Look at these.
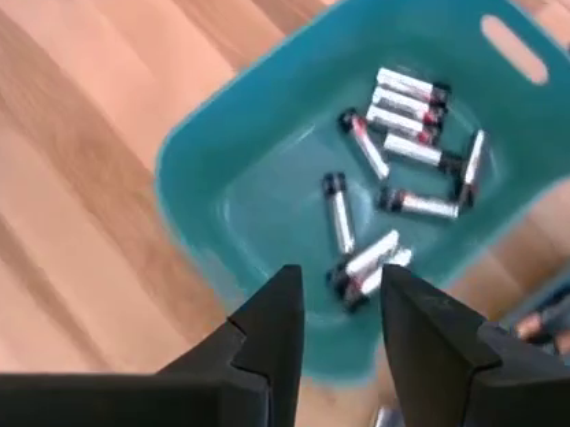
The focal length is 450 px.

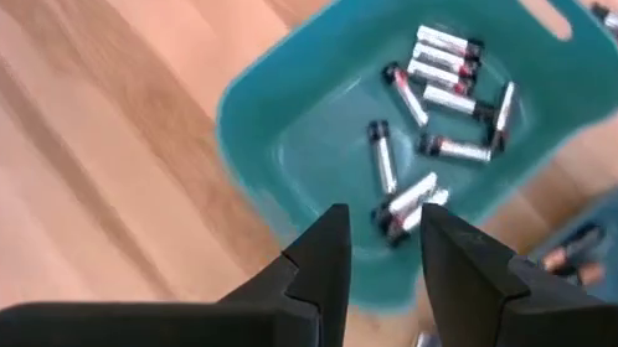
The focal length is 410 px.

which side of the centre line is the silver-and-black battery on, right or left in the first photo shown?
Right
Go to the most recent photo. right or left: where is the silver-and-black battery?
Right
